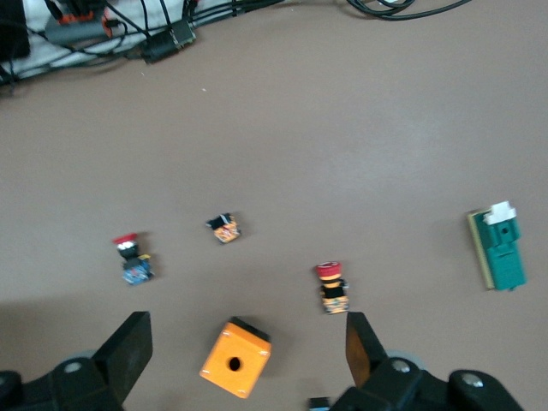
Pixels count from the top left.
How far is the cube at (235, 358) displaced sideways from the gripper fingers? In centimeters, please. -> Maybe 4.9 centimeters left.
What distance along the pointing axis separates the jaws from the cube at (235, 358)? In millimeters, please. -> About 304 millimeters along the axis.
